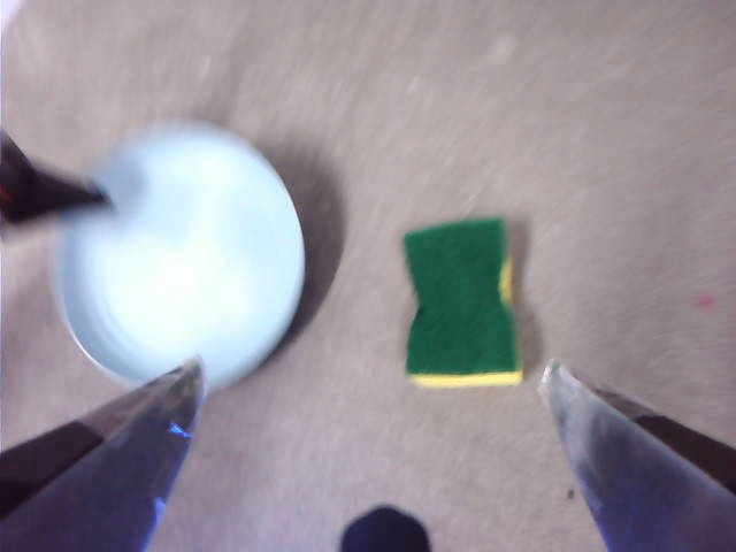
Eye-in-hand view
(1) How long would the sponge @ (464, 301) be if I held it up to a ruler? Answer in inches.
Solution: 4.0
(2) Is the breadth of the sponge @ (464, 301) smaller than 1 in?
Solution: no
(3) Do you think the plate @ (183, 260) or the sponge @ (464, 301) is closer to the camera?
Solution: sponge
